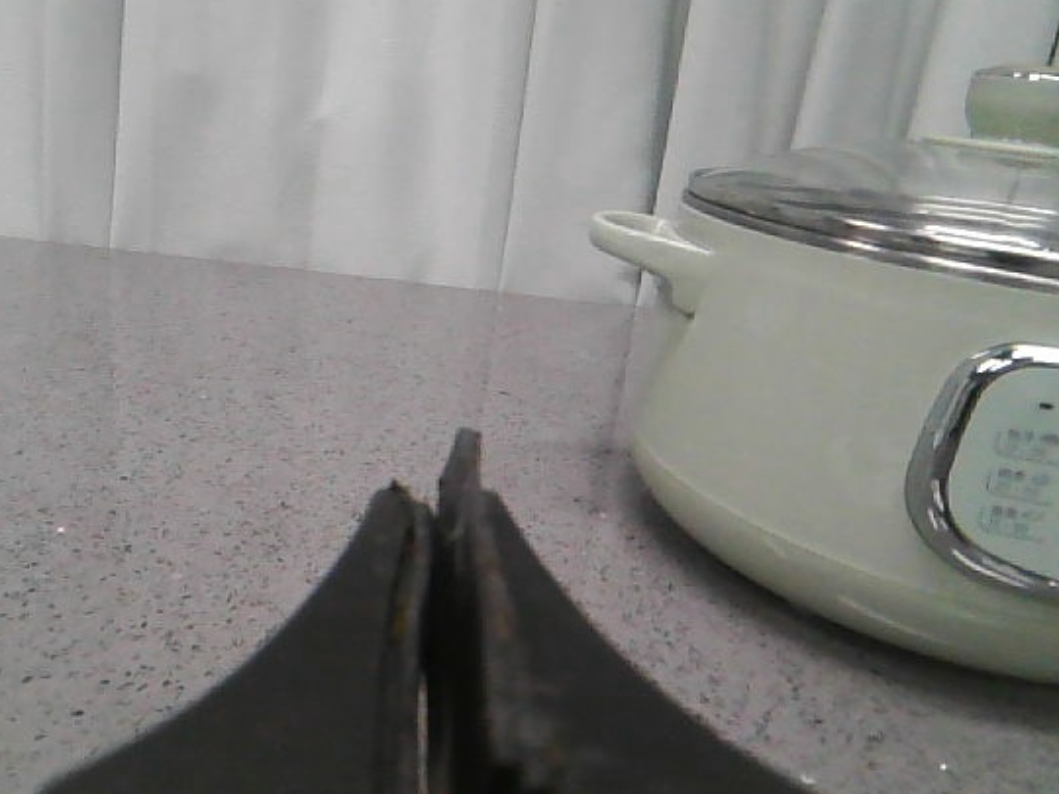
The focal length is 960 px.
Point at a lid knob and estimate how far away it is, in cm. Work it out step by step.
Location: (1018, 102)
Opposite edges: (1018, 65), (1018, 140)
Apparent size = 140 − 65 = 75 px
Actual size ≈ 2.7 cm
Depth = focal length × actual size / apparent size = 960 × 2.7 / 75 = 34.6 cm
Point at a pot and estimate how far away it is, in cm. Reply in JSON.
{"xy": [857, 406], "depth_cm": 29.6}
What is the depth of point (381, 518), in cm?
11.6
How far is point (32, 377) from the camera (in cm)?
48.6
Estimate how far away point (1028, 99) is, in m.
0.347
